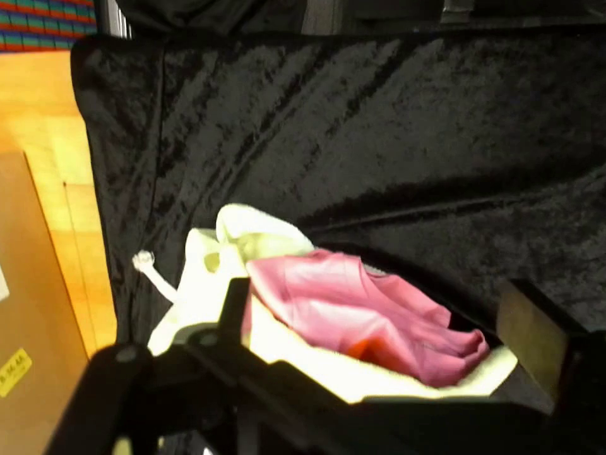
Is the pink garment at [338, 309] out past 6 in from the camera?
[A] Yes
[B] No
A

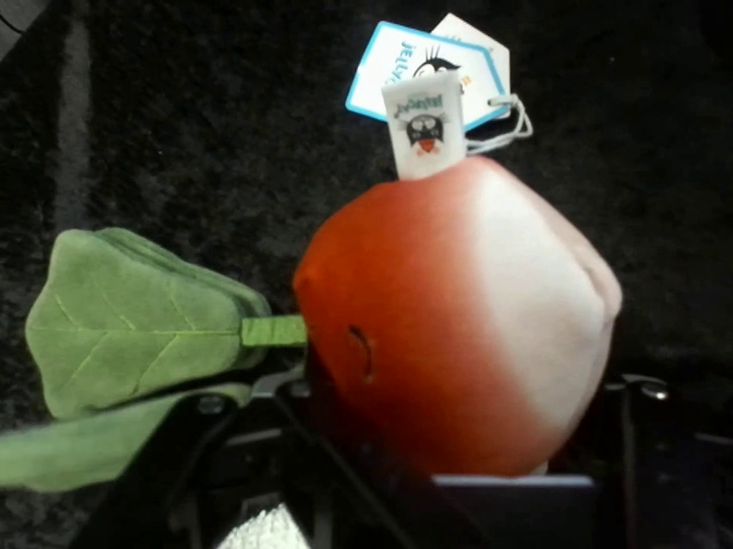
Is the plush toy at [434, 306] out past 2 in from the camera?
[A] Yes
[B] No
A

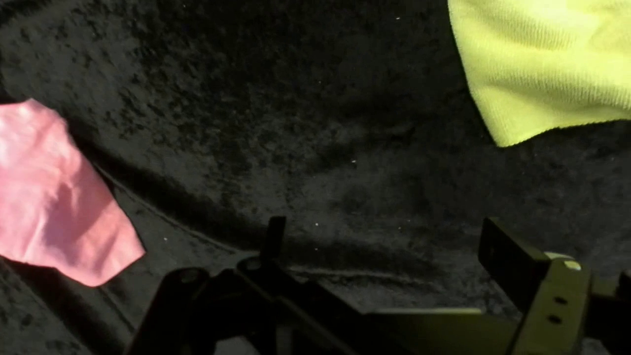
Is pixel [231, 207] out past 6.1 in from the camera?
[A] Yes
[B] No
A

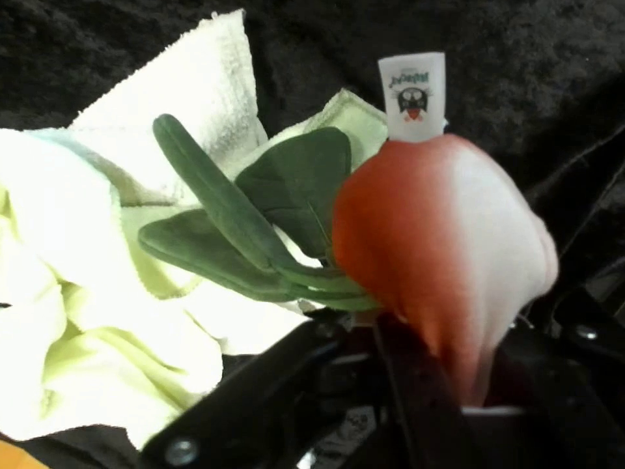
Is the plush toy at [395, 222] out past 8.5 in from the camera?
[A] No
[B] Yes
A

